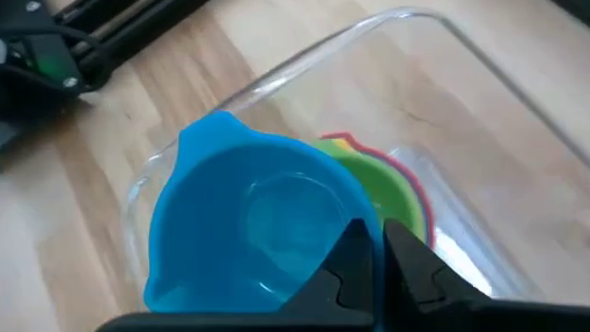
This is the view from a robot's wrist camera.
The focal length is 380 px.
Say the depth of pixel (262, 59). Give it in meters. 0.296 m.
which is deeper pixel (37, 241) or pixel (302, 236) Pixel (37, 241).
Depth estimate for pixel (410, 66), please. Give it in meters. 0.255 m.
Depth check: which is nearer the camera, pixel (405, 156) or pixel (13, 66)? Pixel (405, 156).
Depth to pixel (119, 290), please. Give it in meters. 0.263 m.
